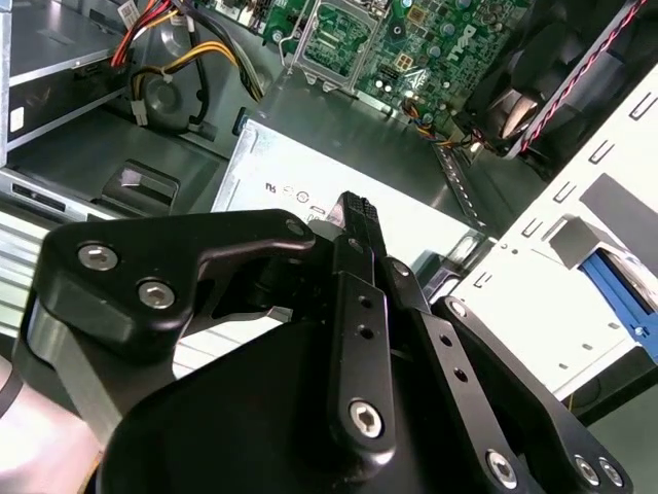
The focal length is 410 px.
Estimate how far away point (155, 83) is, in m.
0.33
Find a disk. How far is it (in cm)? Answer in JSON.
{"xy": [620, 293], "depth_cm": 32.2}
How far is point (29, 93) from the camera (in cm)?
21.2
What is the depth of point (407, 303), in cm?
10.8
